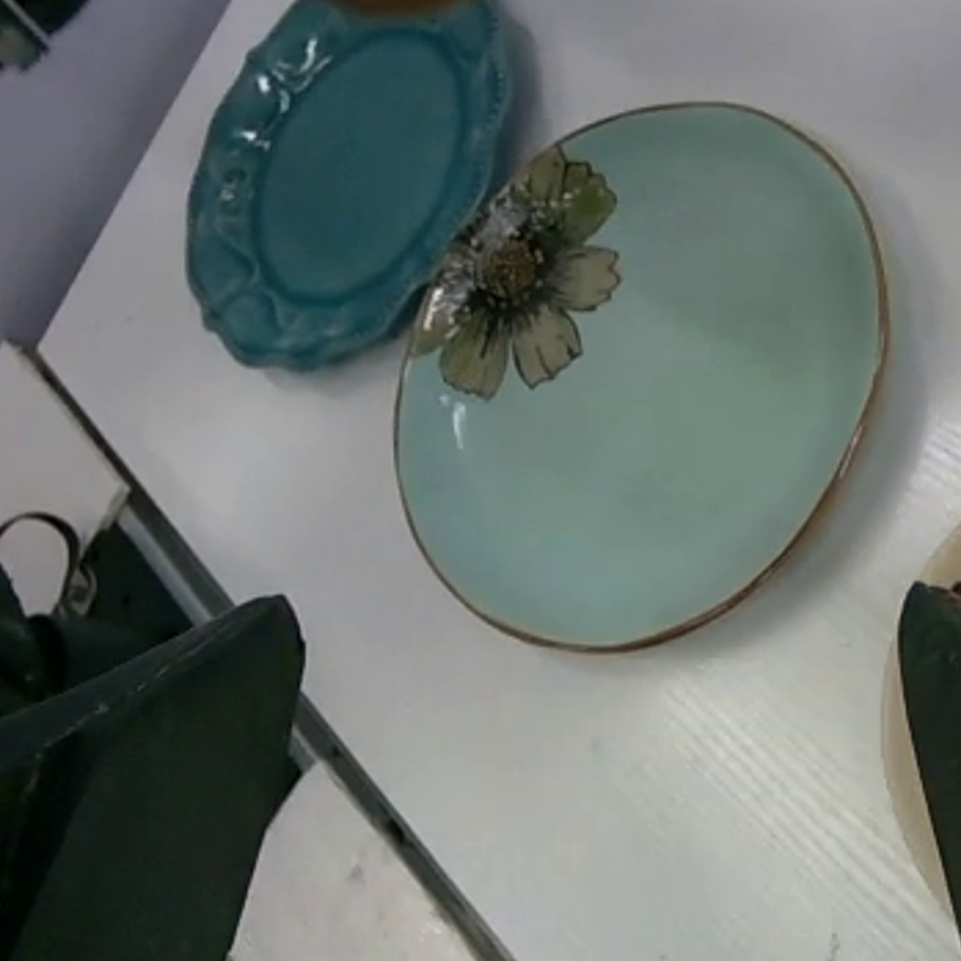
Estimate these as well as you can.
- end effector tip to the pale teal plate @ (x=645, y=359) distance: 247 millimeters.
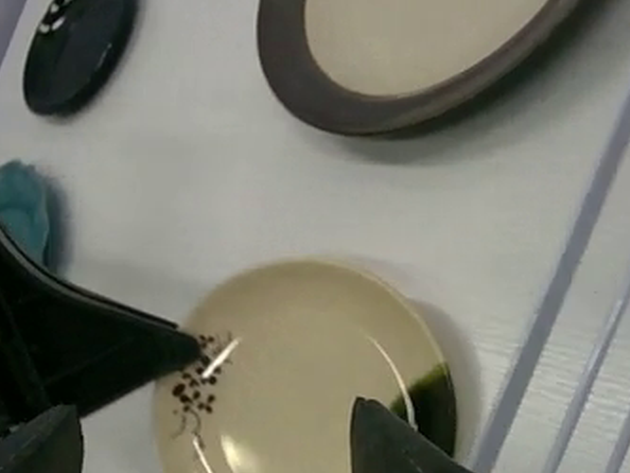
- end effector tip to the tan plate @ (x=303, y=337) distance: 231 millimeters.
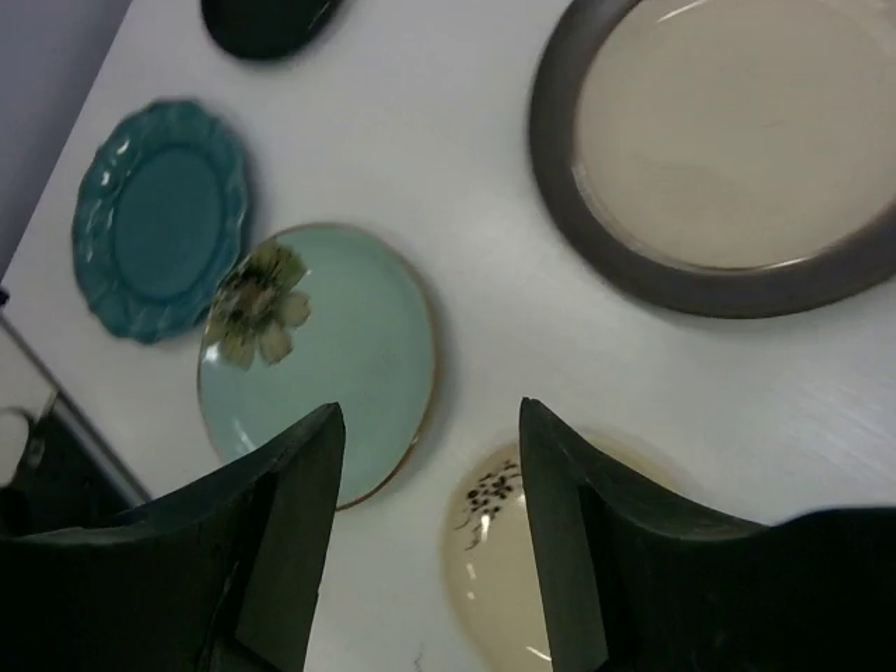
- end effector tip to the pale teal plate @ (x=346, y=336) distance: 245 millimeters.
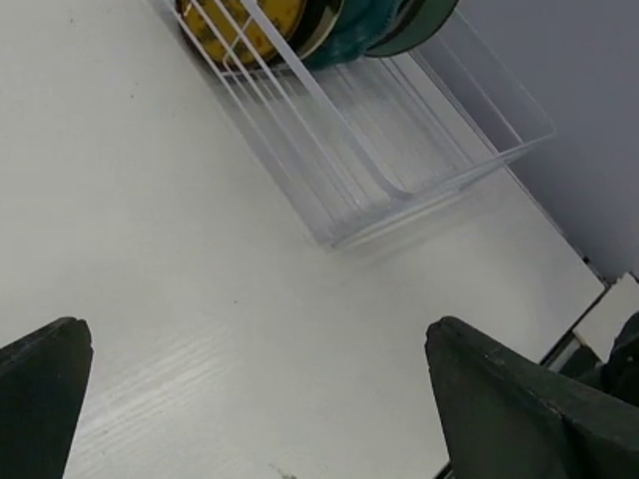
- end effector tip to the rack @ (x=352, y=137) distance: 367 millimeters.
